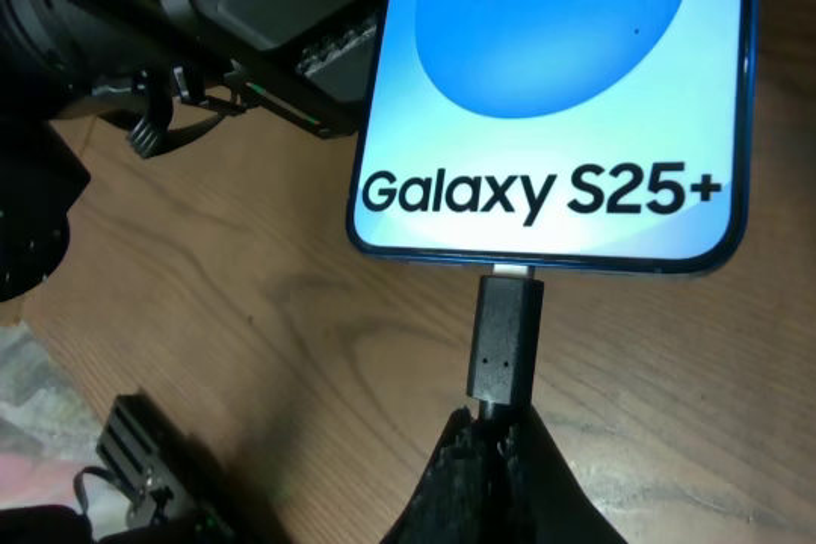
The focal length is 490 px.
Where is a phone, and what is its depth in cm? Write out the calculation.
Location: (552, 148)
Edges: (364, 122), (749, 138)
Size in the image = sqrt((749 - 364)^2 + (138 - 122)^2) = 385 px
Actual size: about 7.1 cm
Distance from the camera = focal length * actual size / size in the image = 490 * 7.1 / 385 = 9.0 cm
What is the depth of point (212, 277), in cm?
46.1
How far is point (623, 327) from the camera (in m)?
0.264
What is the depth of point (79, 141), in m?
0.677
